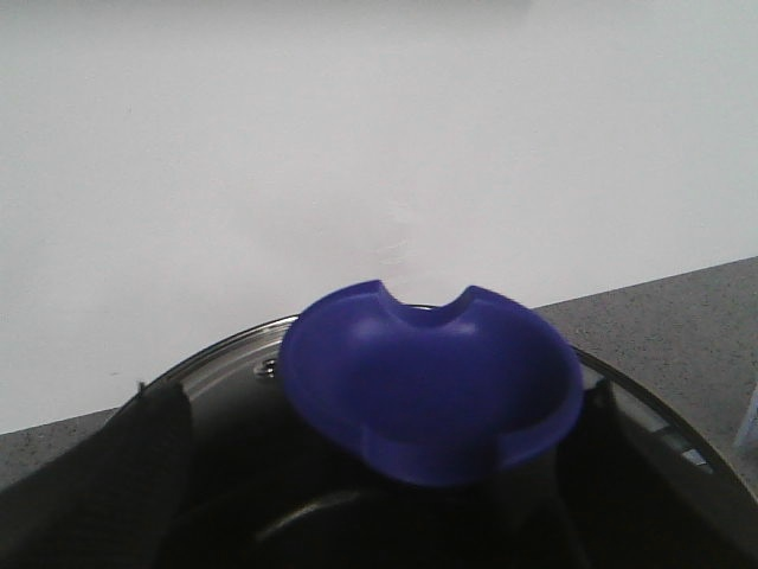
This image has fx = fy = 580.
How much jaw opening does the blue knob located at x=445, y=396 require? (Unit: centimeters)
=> 5.5 cm
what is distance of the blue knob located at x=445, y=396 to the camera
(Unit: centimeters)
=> 12.2 cm
